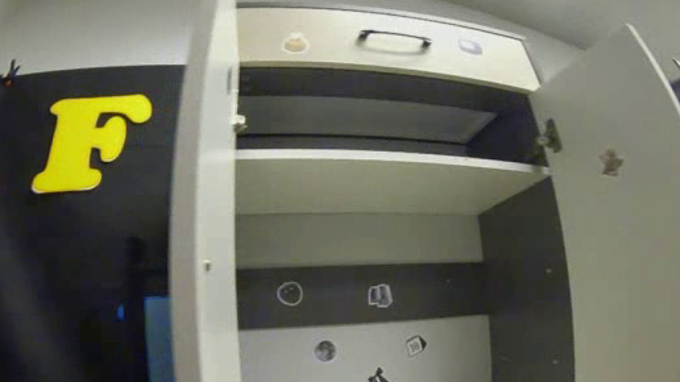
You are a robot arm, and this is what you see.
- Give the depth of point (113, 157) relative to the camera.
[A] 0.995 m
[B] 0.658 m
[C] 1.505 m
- [A]
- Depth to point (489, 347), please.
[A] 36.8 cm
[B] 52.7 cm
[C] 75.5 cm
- [C]
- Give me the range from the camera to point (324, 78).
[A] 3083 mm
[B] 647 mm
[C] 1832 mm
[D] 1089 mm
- [B]
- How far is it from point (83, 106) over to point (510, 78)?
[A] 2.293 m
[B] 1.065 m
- [B]
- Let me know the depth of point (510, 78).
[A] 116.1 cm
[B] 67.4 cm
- [B]
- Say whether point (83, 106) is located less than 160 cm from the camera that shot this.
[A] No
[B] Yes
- [B]
